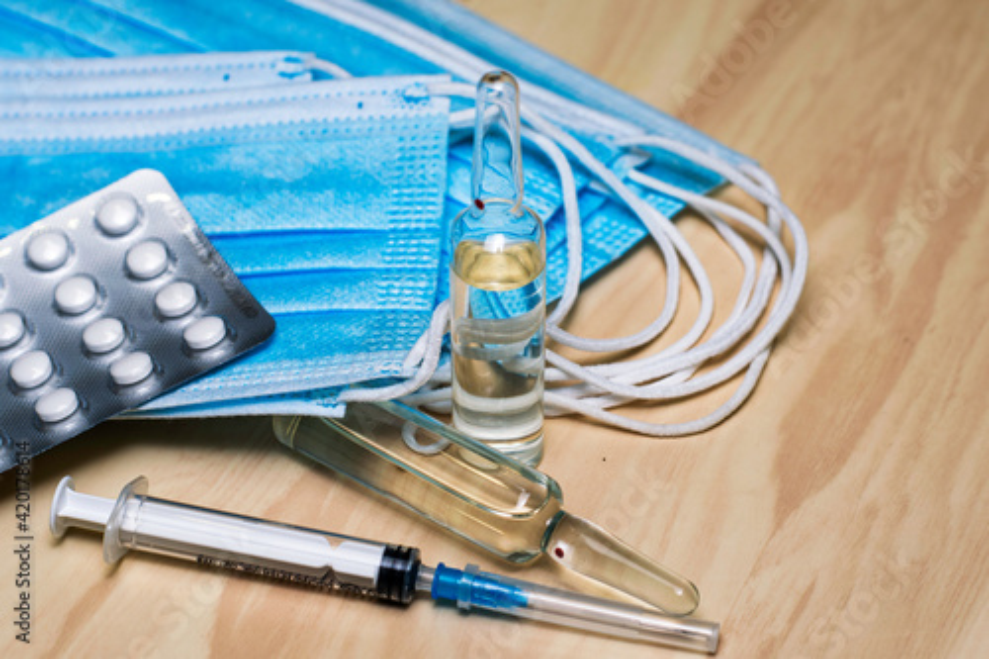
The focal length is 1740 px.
> Tell me how wide the medicine vial at x=499, y=289 is. [inches] Just the number.
0.7
> Measure longest side of the syringe. [inches] Just the number.
4.9
> How far is the medicine vial at x=499, y=289 from me, looking through this camera, in inches? Just the number.
12.4
> What's the length of the vector from the syringe at x=349, y=566 to the medicine vial at x=499, y=289, in inches? Just the number.
2.3
